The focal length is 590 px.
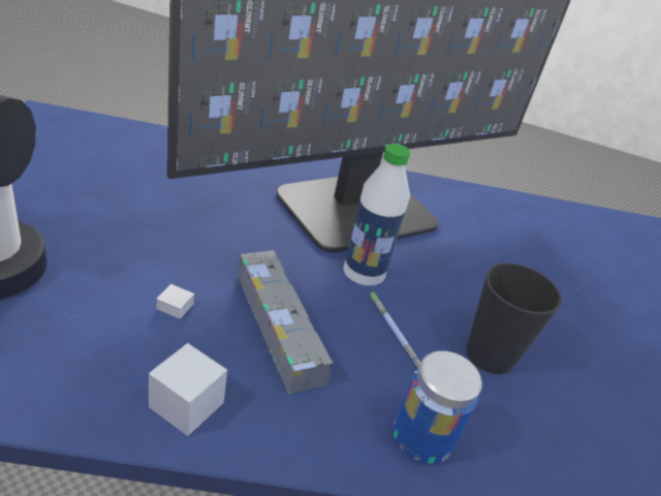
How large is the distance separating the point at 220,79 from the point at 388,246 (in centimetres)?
28.6

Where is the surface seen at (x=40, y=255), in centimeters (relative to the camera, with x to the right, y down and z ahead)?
(-32.9, 0.9, 67.3)

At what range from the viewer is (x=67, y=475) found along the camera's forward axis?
1.246 metres

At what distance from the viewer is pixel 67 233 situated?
761mm

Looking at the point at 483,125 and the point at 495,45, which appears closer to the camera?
the point at 495,45

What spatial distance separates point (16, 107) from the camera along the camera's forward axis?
0.575 metres

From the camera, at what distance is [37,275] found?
67.5 centimetres

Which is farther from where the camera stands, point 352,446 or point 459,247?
point 459,247

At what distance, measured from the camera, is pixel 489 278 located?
0.676 meters

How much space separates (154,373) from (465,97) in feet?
1.989

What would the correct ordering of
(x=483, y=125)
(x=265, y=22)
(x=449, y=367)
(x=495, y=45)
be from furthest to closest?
(x=483, y=125) > (x=495, y=45) > (x=265, y=22) > (x=449, y=367)

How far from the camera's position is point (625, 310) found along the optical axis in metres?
0.845

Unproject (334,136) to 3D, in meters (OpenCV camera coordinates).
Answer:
(0.005, -0.151, 0.805)

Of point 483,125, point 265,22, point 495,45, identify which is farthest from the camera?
point 483,125

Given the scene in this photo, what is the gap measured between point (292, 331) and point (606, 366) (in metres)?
0.405

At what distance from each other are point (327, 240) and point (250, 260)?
0.148m

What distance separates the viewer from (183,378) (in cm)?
54.9

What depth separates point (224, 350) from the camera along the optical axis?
652 mm

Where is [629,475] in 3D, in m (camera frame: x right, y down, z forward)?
(0.311, 0.237, 0.616)

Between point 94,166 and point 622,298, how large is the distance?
0.807m

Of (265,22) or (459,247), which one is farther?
(459,247)

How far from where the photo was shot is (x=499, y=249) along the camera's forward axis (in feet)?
2.990

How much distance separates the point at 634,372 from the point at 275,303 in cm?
46.0
